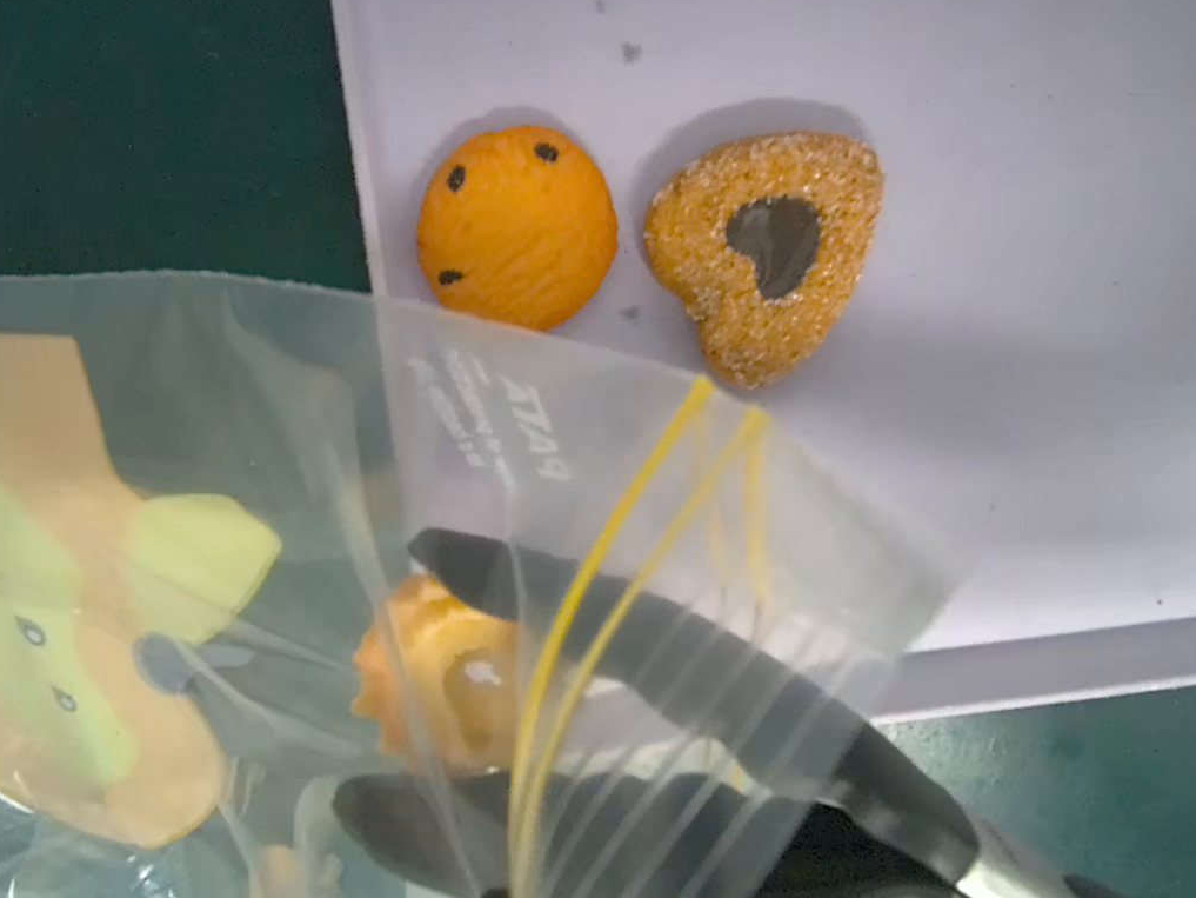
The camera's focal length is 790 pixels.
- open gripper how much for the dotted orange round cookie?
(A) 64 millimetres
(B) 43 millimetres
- (B) 43 millimetres
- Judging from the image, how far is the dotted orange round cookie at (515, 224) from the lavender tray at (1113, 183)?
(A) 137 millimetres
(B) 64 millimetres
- (A) 137 millimetres
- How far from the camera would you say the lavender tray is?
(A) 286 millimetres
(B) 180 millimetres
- (B) 180 millimetres
